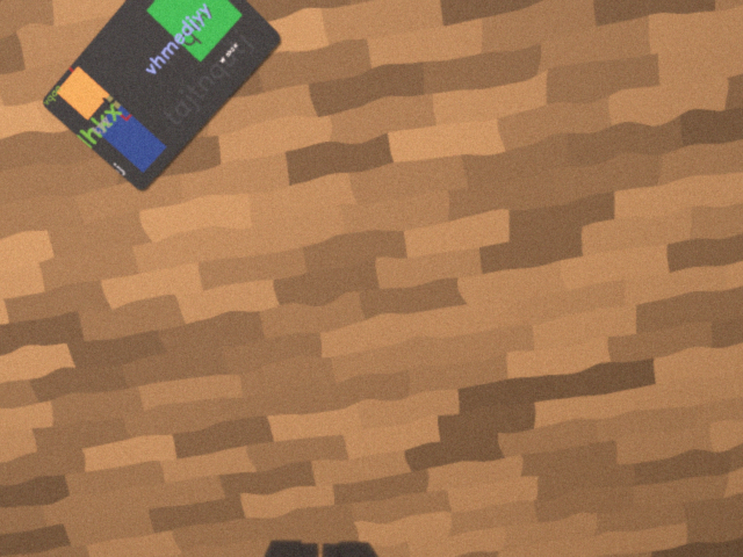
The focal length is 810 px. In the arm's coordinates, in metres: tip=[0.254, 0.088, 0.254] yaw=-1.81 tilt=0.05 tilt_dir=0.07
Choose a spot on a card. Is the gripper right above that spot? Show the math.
Card: at (158, 78)
Where the gripper would land: (282, 161)
Gap right in the image ≈ -0.051 m
Gap up in the image ≈ 0.032 m
Image right, in the arm's axes = (cos(yaw), sin(yaw)) = (cos(-1.81), sin(-1.81)) = (-0.237, -0.972)
Image up, in the arm's axes = (-sin(yaw), cos(yaw)) = (0.972, -0.237)
Move = gap right × image right + gap up × image up = -0.051 × (-0.237, -0.972) + 0.032 × (0.972, -0.237) = (0.043, 0.042) m
Target = tip + move = (0.254, 0.088) + (0.043, 0.042) = (0.297, 0.130) m
Distance to move = √(0.043² + 0.042²) = 0.060 m
Lined up (within 0.02 m)? 0.060 ≥ 0.02, so no
